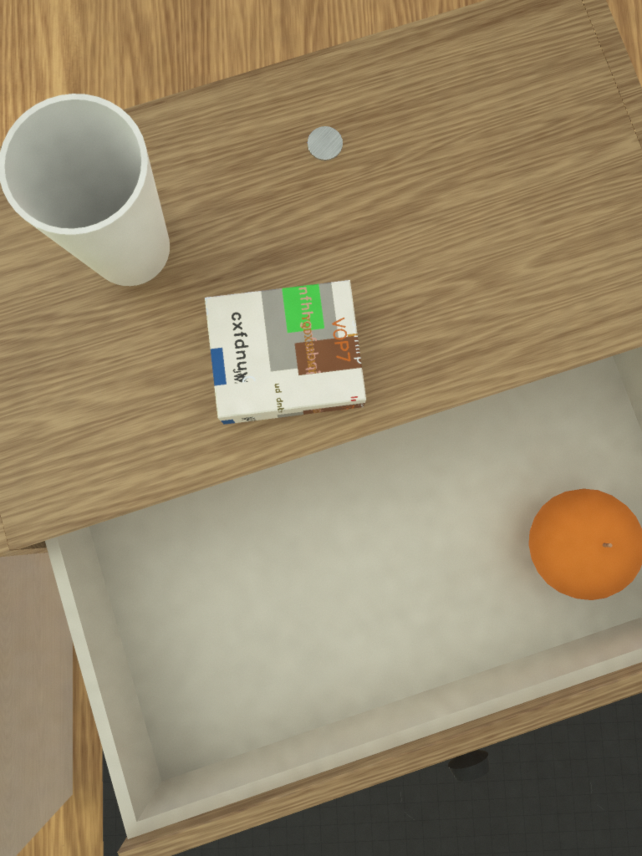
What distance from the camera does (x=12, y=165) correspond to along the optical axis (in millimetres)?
376

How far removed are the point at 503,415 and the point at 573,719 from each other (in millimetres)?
610

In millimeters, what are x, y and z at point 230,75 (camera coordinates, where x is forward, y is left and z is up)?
(1815, 217, 844)

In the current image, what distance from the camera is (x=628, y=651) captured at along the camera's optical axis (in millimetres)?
485

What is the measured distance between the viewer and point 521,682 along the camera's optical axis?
0.49m

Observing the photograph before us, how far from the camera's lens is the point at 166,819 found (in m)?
0.47

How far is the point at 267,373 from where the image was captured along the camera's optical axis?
439mm

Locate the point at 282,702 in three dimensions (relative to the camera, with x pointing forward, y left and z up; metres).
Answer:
(0.550, 0.028, -0.199)

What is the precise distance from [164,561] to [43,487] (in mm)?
131

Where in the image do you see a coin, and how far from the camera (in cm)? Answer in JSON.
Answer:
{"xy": [324, 143], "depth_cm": 48.7}

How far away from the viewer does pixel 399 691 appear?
21.70 inches

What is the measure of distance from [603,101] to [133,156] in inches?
12.02

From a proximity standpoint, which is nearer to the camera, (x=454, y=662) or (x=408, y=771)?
(x=408, y=771)

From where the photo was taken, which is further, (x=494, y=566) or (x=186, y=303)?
(x=494, y=566)

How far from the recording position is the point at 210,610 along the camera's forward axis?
55.8cm

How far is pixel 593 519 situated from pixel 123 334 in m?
0.33

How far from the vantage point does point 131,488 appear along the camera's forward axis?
0.46 metres

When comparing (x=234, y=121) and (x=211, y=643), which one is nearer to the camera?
(x=234, y=121)
